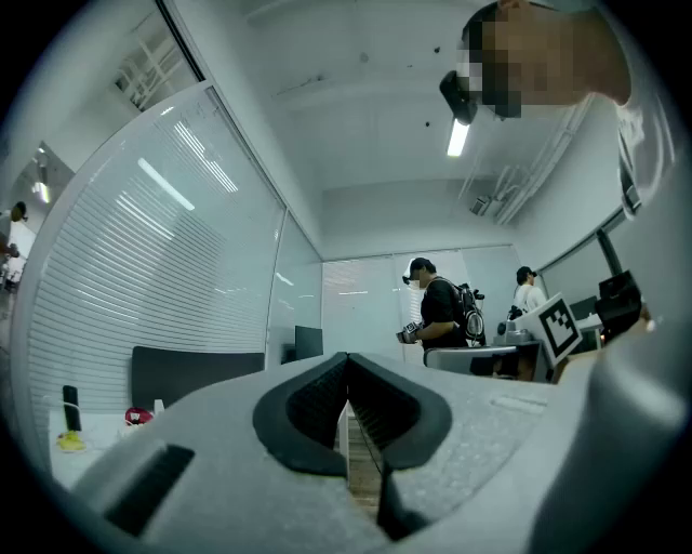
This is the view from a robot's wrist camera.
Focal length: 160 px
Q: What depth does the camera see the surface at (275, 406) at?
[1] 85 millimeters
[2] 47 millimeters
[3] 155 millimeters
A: [2]
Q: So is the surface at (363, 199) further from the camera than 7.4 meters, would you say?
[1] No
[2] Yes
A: [1]
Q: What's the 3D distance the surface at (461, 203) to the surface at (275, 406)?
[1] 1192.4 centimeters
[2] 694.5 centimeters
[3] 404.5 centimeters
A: [3]
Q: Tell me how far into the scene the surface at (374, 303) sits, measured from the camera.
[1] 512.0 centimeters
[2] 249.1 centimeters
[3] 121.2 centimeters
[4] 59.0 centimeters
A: [2]
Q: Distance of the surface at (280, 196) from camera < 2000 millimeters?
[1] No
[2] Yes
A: [2]
